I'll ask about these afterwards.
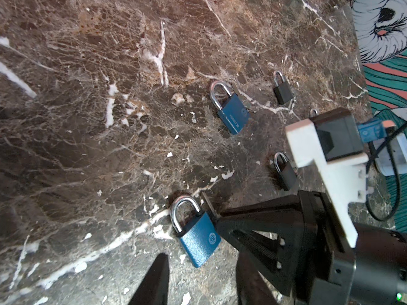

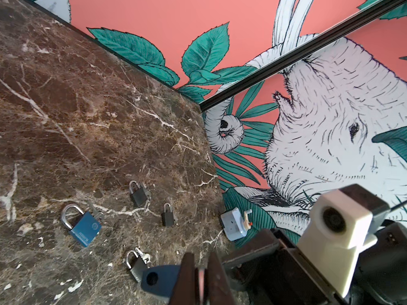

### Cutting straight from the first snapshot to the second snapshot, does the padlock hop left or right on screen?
left

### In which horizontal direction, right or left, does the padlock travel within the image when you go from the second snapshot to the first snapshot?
right

